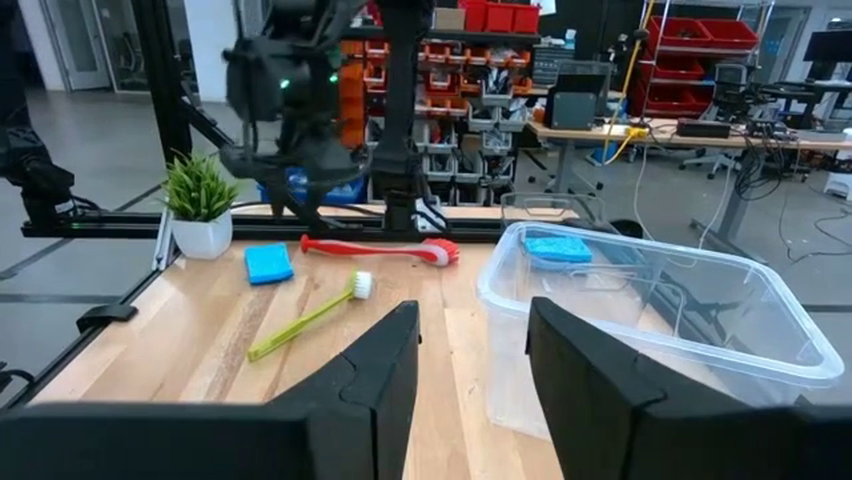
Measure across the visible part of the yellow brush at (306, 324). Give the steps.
True size ≈ 18.3 cm
Edges: (256, 361), (372, 277)
Size in the image = √((372 − 256)² + (361 − 277)²) = 143 px
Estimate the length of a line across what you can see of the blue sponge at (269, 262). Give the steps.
True size ≈ 6.1 cm
Edges: (247, 266), (289, 260)
Size in the image = √((289 − 247)² + (266 − 260)²) = 42 px
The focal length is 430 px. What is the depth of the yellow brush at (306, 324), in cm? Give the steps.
Distance = focal length × true size / size in the image = 430 × 18.3 / 143 = 55.0 cm
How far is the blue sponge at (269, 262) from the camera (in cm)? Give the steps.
Distance = focal length × true size / size in the image = 430 × 6.1 / 42 = 62.5 cm
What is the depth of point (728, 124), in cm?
242.5
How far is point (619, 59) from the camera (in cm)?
375.3
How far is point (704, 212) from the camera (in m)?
3.31
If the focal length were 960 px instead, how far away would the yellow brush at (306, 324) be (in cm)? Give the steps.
Distance = focal length × true size / size in the image = 960 × 18.3 / 143 = 122.9 cm
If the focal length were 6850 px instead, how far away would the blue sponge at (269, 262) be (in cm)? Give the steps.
Distance = focal length × true size / size in the image = 6850 × 6.1 / 42 = 994.9 cm
